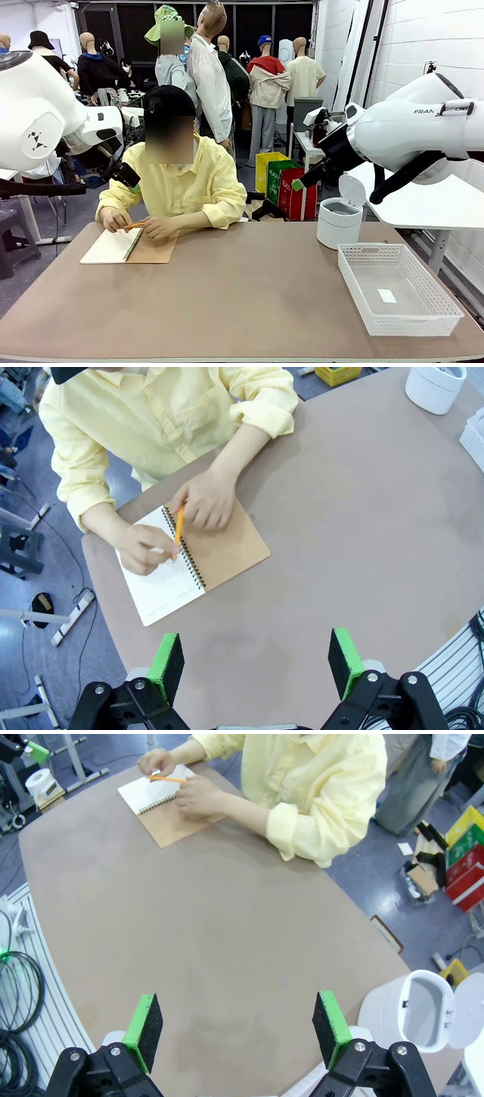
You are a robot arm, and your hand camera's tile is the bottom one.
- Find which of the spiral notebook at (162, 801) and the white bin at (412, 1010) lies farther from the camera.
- the spiral notebook
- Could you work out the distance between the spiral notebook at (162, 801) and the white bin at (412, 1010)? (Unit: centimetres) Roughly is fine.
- 75cm
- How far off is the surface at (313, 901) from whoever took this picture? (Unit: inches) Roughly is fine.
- 22in
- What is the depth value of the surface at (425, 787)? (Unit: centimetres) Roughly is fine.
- 143cm
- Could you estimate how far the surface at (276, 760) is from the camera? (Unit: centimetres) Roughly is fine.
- 61cm
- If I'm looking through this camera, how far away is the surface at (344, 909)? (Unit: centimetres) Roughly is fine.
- 56cm
